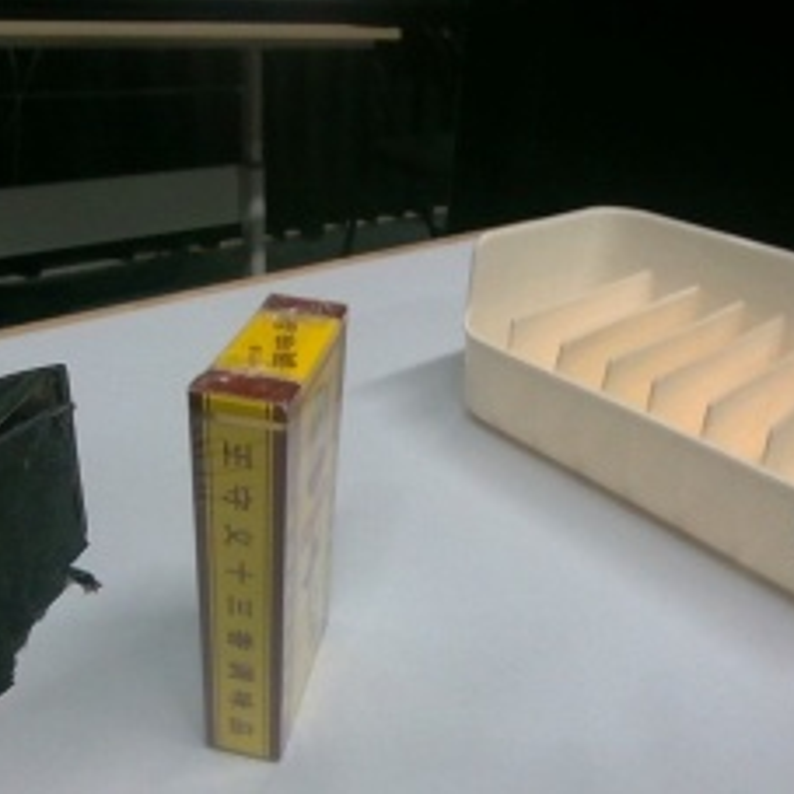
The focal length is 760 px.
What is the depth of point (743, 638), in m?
0.273
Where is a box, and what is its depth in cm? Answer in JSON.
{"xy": [267, 393], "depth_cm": 16.9}
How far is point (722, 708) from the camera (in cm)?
24.5
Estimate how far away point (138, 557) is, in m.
0.296
